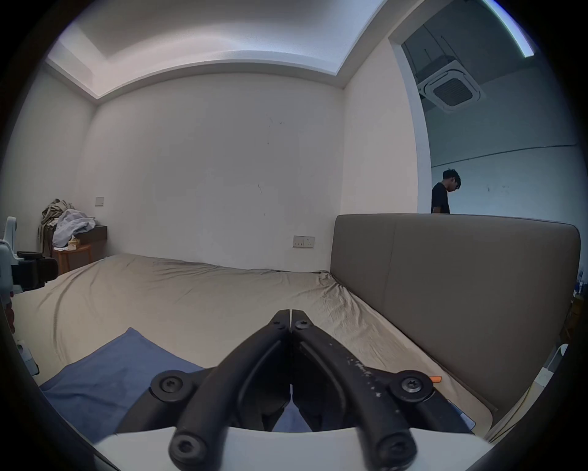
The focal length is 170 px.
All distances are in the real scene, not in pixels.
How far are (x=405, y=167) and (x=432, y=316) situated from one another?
2.153 ft

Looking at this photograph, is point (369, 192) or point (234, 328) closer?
point (234, 328)

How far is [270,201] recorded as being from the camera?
1.326 meters

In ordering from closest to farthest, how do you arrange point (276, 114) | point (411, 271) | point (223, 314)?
1. point (411, 271)
2. point (223, 314)
3. point (276, 114)

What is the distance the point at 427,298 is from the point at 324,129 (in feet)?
4.797

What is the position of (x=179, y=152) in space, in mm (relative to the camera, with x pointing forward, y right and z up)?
(1155, -970, 707)

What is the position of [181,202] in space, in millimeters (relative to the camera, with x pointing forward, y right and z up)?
(1205, -911, 272)

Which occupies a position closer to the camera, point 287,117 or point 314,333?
point 314,333

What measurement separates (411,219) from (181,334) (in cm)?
96.0

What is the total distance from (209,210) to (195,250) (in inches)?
13.50

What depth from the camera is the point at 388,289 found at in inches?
26.53

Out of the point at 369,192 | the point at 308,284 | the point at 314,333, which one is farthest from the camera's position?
the point at 308,284

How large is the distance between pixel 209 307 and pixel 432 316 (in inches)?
35.13

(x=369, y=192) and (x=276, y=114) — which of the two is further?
(x=276, y=114)

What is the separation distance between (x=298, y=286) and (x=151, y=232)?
1.308 meters

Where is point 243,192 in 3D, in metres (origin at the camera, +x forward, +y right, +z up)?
(1.286, -0.389, 0.339)

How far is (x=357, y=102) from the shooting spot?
3.577ft

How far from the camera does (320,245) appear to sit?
1.422m

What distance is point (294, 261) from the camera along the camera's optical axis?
140.2cm

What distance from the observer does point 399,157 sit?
2.346ft

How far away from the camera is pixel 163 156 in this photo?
3.706 feet

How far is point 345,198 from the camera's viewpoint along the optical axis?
1.335 m

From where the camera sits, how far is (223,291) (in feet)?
2.877
